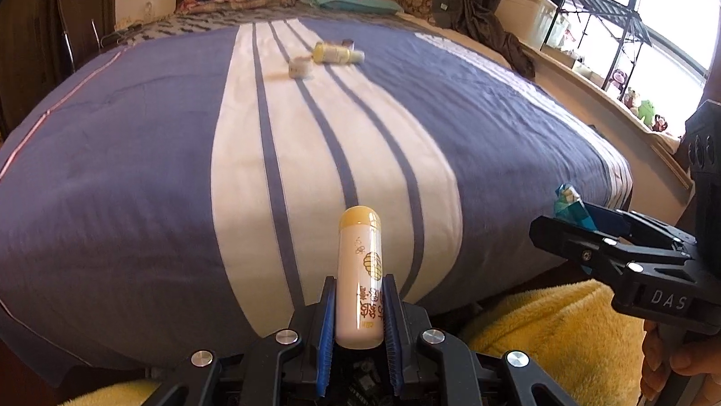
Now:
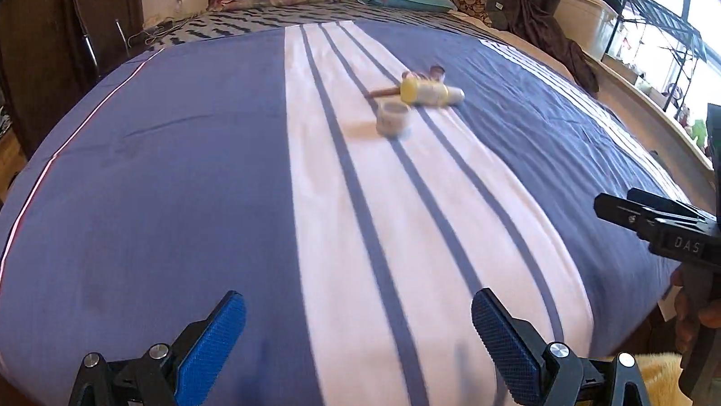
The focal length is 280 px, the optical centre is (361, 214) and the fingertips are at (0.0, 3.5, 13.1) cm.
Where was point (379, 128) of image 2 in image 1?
[290, 75]
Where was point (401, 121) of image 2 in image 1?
[305, 68]
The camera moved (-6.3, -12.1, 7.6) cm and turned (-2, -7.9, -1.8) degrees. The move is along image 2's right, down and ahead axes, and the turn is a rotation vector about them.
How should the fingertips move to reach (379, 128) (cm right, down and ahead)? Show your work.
Same point in image 1: (290, 75)
Lens distortion: too large to triangulate
Estimated depth ≈ 27.0 cm
Right of the camera ≈ 1.8 cm
Down from the camera ≈ -8.6 cm
Offset = (right, down, depth) − fingertips = (1.8, -8.6, 27.0) − (0.0, 3.5, 13.1) = (1.8, -12.1, 13.9) cm
Between the fingers? no
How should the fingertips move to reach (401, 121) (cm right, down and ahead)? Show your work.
Same point in image 1: (305, 68)
Lens distortion: too large to triangulate
Estimated depth ≈ 25.8 cm
Right of the camera ≈ 3.9 cm
Down from the camera ≈ -9.0 cm
Offset = (right, down, depth) − fingertips = (3.9, -9.0, 25.8) − (0.0, 3.5, 13.1) = (3.9, -12.5, 12.7) cm
Between the fingers? no
